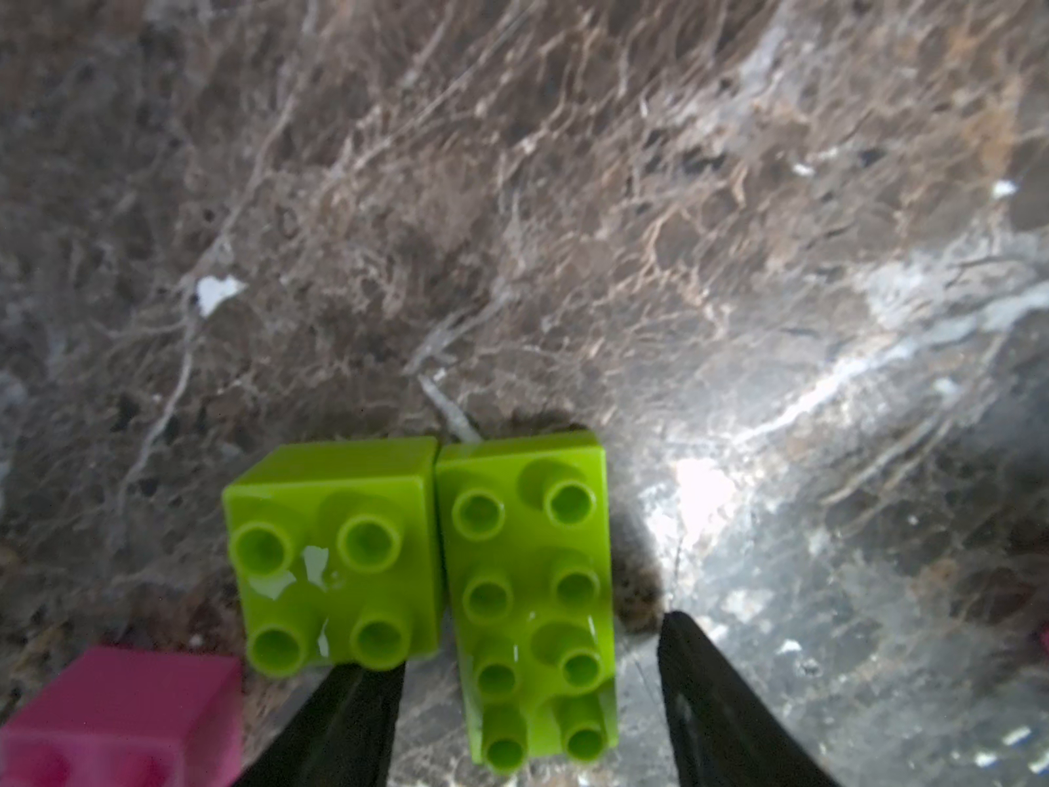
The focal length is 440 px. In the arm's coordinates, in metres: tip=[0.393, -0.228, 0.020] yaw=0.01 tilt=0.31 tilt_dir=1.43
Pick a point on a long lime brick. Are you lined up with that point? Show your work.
Long lime brick: at (533, 599)
Spot straight below the gripper: (524, 631)
Error right in the image ≈ 0.001 m
Error up in the image ≈ 0.014 m
Image right, in the arm's axes = (cos(yaw), sin(yaw)) = (cos(0.01), sin(0.01)) = (1.000, 0.010)
Image up, in the arm's axes = (-sin(yaw), cos(yaw)) = (-0.010, 1.000)
Move = error right × image right + error up × image up = 0.001 × (1.000, 0.010) + 0.014 × (-0.010, 1.000) = (0.001, 0.014) m
Goal = tip + move = (0.393, -0.228) + (0.001, 0.014) = (0.394, -0.214) m
Length of the move = √(0.001² + 0.014²) = 0.014 m
Lined up (within 0.02 m)? 0.014 < 0.02, so yes
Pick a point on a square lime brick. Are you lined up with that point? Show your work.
Square lime brick: at (335, 566)
Spot straight below the gripper: (524, 631)
Error right in the image ≈ -0.031 m
Error up in the image ≈ 0.027 m
Image right, in the arm's axes = (cos(yaw), sin(yaw)) = (cos(0.01), sin(0.01)) = (1.000, 0.010)
Image up, in the arm's axes = (-sin(yaw), cos(yaw)) = (-0.010, 1.000)
Move = error right × image right + error up × image up = -0.031 × (1.000, 0.010) + 0.027 × (-0.010, 1.000) = (-0.031, 0.027) m
Goal = tip + move = (0.393, -0.228) + (-0.031, 0.027) = (0.362, -0.201) m
Length of the move = √((-0.031)² + 0.027²) = 0.041 m
Lined up (within 0.02 m)? 0.041 ≥ 0.02, so no
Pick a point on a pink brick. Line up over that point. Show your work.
Pink brick: at (122, 715)
Spot straight below the gripper: (524, 631)
Error right in the image ≈ -0.075 m
Error up in the image ≈ -0.004 m
Image right, in the arm's axes = (cos(yaw), sin(yaw)) = (cos(0.01), sin(0.01)) = (1.000, 0.010)
Image up, in the arm's axes = (-sin(yaw), cos(yaw)) = (-0.010, 1.000)
Move = error right × image right + error up × image up = -0.075 × (1.000, 0.010) + (-0.004) × (-0.010, 1.000) = (-0.075, -0.005) m
Goal = tip + move = (0.393, -0.228) + (-0.075, -0.005) = (0.318, -0.233) m
Length of the move = √((-0.075)² + (-0.005)²) = 0.075 m
Lined up before moving (within 0.02 m)? 0.075 ≥ 0.02, so no
